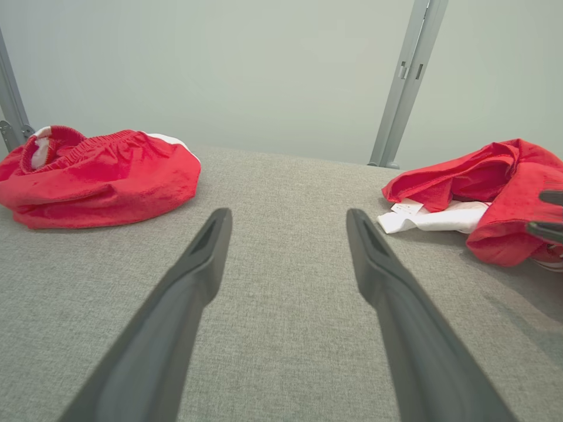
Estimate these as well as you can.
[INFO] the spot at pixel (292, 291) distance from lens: 23 centimetres
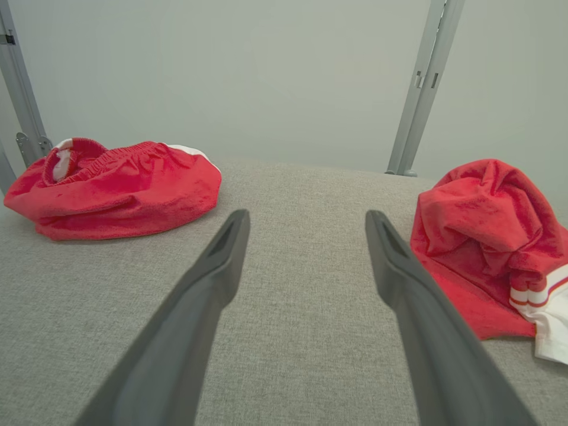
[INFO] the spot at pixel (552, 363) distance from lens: 20 centimetres
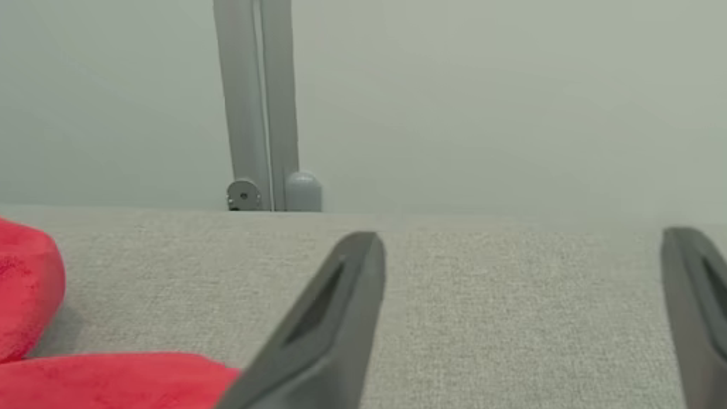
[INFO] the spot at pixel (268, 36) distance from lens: 76 centimetres
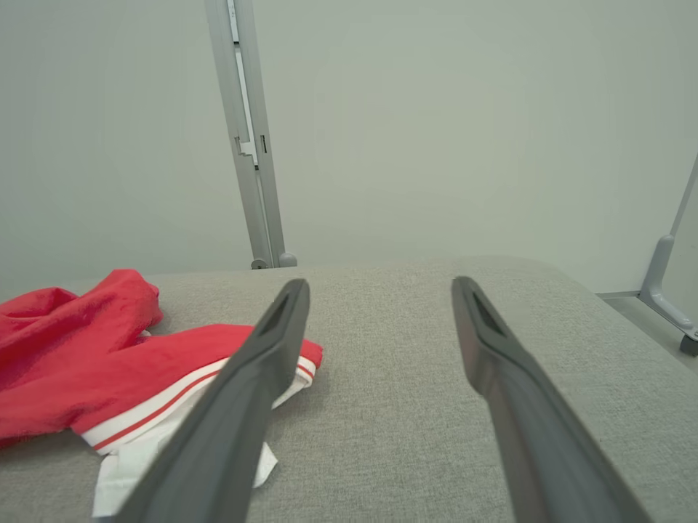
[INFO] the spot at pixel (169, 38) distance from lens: 64 centimetres
